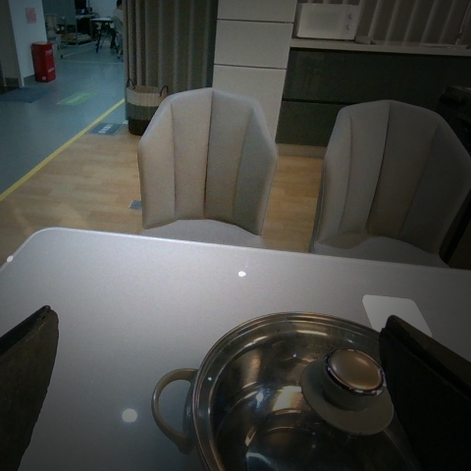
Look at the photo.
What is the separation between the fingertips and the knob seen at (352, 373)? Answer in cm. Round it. The knob seen at (352, 373) lies roughly 24 centimetres from the fingertips.
